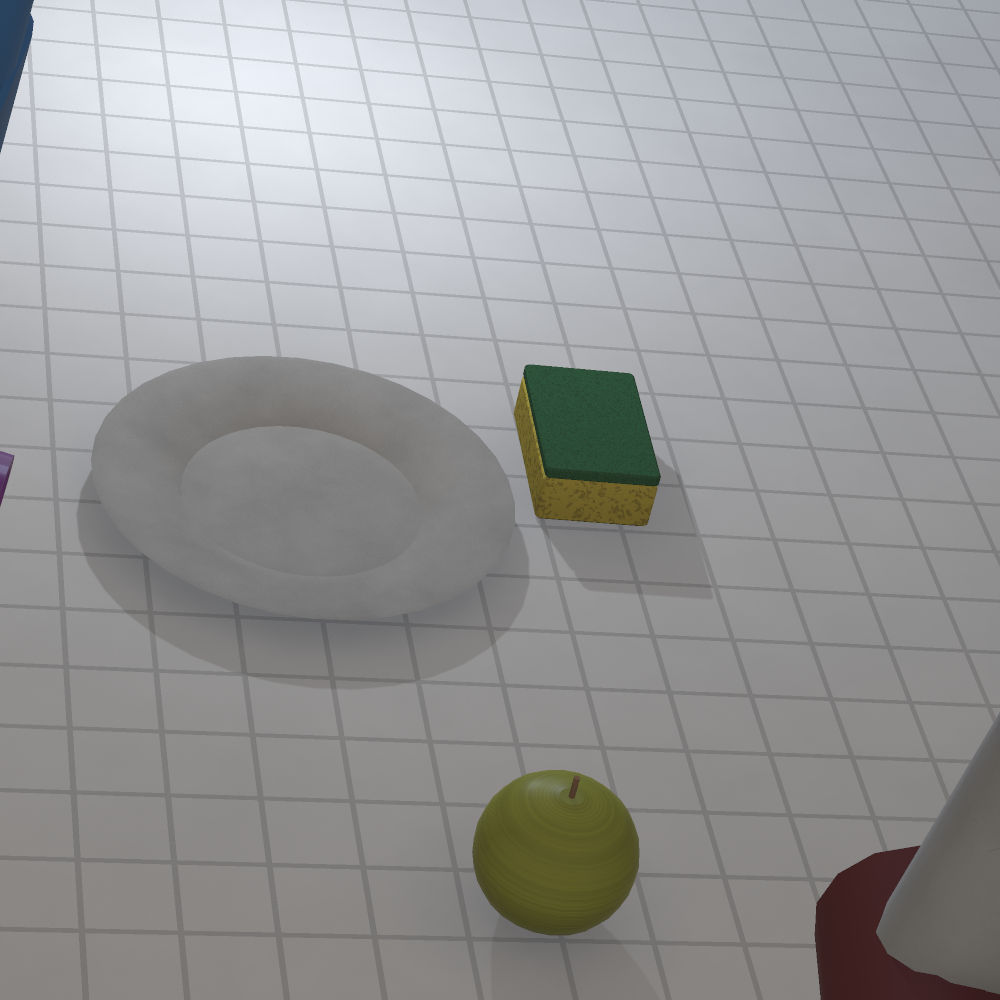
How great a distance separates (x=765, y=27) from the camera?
6.065ft

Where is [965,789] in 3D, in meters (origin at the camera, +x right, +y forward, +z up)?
(0.141, 0.887, -0.087)

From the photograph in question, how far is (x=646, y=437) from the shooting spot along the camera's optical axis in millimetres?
1411

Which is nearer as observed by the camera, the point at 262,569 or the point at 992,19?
the point at 262,569

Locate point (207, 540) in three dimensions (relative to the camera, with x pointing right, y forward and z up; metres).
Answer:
(-0.132, 1.325, -0.018)

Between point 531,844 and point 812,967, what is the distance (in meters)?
0.137

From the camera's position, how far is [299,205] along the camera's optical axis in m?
1.576

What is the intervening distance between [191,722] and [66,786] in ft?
0.223

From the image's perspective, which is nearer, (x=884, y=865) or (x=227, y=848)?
(x=884, y=865)

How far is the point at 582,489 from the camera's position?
1.385 m

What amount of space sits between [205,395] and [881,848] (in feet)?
1.284

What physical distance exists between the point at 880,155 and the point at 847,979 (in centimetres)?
90.4

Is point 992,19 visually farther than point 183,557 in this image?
Yes

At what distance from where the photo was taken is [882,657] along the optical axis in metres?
1.361

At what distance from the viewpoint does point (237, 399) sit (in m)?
1.407

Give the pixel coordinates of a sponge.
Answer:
(586,446)

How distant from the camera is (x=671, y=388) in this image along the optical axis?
1.505 metres

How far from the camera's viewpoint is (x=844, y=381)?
5.057 ft
